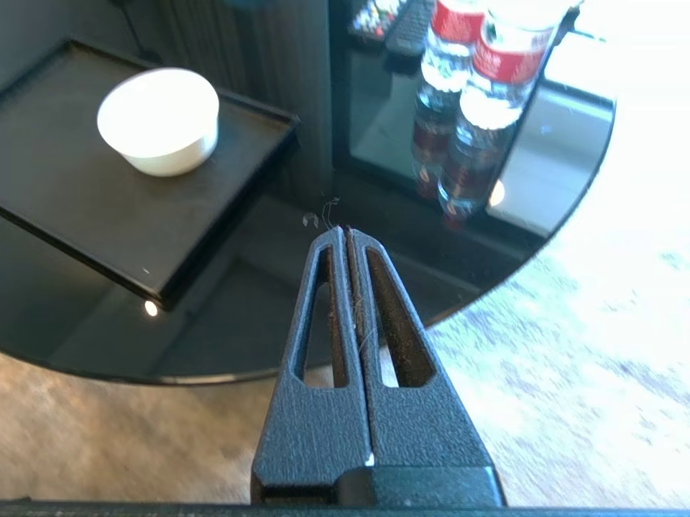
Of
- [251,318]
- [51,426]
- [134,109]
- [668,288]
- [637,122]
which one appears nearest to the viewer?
[251,318]

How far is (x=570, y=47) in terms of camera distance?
600 millimetres

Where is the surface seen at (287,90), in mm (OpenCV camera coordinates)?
(-69, -200, 546)

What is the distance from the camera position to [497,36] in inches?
16.56

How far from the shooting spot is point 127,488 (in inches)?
27.28

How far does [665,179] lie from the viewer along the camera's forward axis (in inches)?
41.48

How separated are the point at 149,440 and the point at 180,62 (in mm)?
582

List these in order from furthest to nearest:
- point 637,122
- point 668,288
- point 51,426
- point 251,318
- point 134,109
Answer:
point 637,122 → point 668,288 → point 51,426 → point 134,109 → point 251,318

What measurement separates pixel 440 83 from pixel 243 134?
0.227 metres

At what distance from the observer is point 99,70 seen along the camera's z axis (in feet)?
1.820

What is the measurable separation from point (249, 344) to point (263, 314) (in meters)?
0.029

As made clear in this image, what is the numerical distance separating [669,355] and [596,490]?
0.296 m

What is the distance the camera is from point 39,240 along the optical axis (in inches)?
17.14

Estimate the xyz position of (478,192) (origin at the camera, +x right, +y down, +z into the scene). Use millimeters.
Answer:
(130, -66, 470)

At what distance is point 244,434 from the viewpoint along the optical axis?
74.1 centimetres

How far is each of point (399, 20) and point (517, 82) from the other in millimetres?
211

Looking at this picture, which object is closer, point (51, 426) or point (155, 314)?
point (155, 314)

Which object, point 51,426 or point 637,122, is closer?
point 51,426

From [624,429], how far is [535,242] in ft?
1.706

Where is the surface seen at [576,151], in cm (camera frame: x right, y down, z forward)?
(23.8, -11.0, 49.8)

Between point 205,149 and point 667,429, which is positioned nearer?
point 205,149

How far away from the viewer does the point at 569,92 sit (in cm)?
54.5

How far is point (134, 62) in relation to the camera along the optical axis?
0.553m
